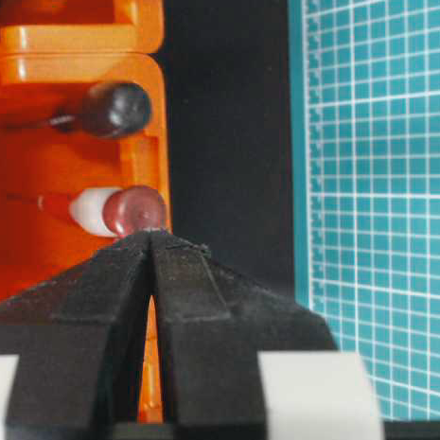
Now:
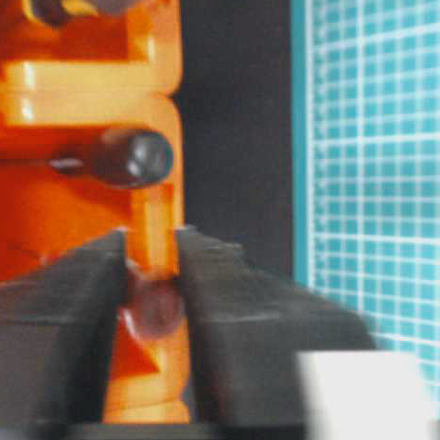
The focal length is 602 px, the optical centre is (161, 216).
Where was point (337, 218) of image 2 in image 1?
[333, 178]
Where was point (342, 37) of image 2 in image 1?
[335, 3]
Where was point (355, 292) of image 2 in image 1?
[351, 249]
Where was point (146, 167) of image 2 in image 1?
[125, 116]
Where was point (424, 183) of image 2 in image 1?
[412, 140]
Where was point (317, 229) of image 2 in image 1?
[314, 189]
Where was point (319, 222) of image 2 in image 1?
[316, 183]
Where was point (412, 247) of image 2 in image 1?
[403, 203]
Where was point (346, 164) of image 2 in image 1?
[340, 125]
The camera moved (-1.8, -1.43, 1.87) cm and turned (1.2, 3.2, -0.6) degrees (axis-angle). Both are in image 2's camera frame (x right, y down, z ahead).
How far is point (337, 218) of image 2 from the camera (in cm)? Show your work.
Match in image 1: (333, 178)
Lens distortion: small
Without the rotation = (333, 178) rotated by (-1.2, -3.2, 0.6) degrees = (297, 193)
Disparity in x = 297 − 337 = -40 px
Pixels from centre = 297 − 161 = 136 px
Depth = (focal length × move right − pixels from centre × move ahead) ÷ disparity = (602 × (-1.8) − 136 × 1.87) ÷ (-40) = (-1083.6 − 254.32) ÷ (-40) = -1337.92 ÷ (-40) = 33.4 cm
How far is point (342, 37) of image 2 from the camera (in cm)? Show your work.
Match in image 1: (335, 3)
Lens distortion: small
Without the rotation = (335, 3) rotated by (-1.2, -3.2, 0.6) degrees = (300, 22)
Disparity in x = 300 − 342 = -42 px
Pixels from centre = 300 − 161 = 139 px
Depth = (focal length × move right − pixels from centre × move ahead) ÷ disparity = (602 × (-1.8) − 139 × 1.87) ÷ (-42) = (-1083.6 − 259.93) ÷ (-42) = -1343.53 ÷ (-42) = 32.0 cm
